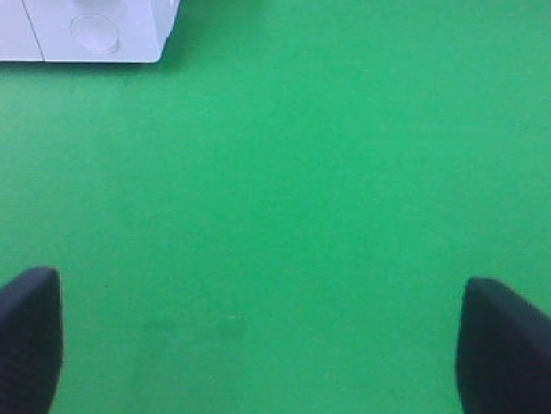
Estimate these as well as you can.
[request] By how much does the camera's distance to the surface at (416, 139) exceed its distance to the surface at (297, 293)? Measure in cm.
[reply] The surface at (416, 139) sits 7.3 centimeters further back.
[request] depth of the surface at (72, 317)
Measure in cm.
[reply] The surface at (72, 317) sits about 40.4 centimeters away.
[request] Estimate depth: the surface at (106, 317). Measure in cm.
[reply] I'd estimate 40.3 centimeters.
[request] So how far away from us is the surface at (544, 294) in this picture? Measure in cm.
[reply] About 40.6 centimeters from the camera.
[request] Tell me the distance from the viewpoint to the surface at (377, 323). Measure in cm.
[reply] The surface at (377, 323) sits about 39.7 centimeters away.
[request] Camera distance of the surface at (131, 51)? Measure in cm.
[reply] Its depth is about 51.1 centimeters.
